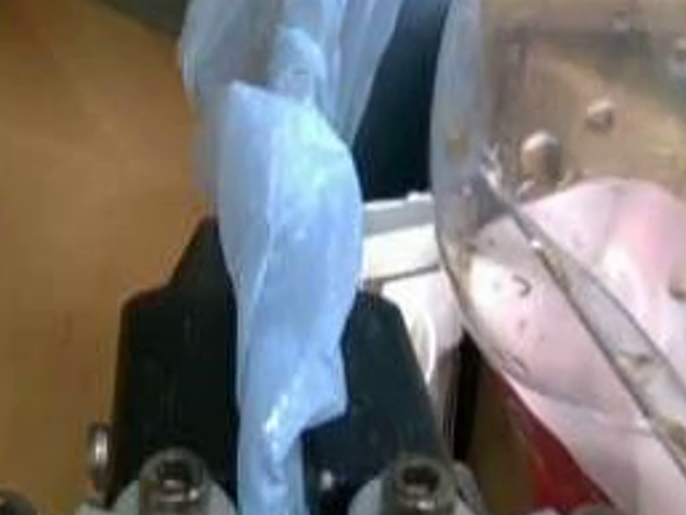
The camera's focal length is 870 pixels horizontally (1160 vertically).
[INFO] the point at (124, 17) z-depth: 118 centimetres
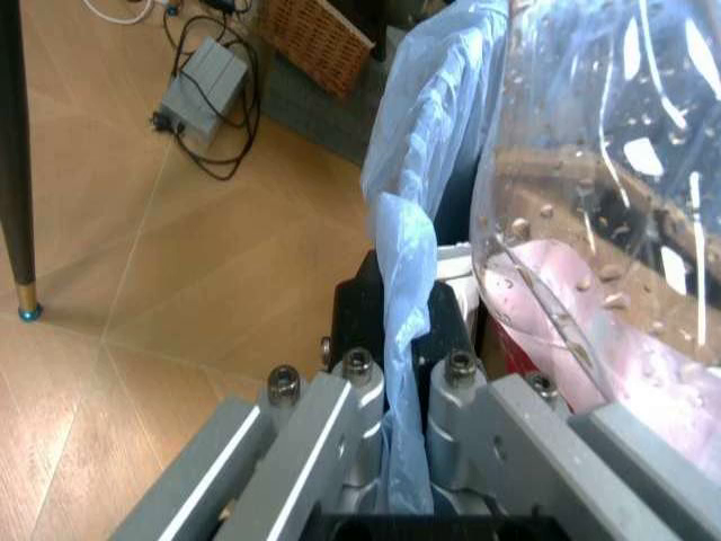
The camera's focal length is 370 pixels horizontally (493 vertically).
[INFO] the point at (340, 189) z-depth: 115 centimetres
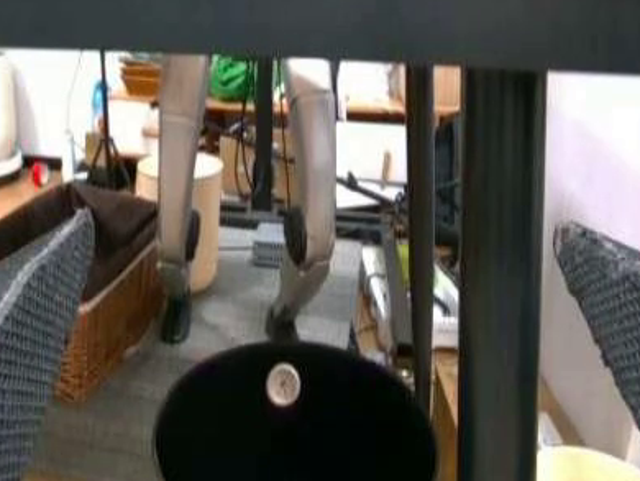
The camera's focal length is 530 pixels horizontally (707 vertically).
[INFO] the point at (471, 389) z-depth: 31 centimetres
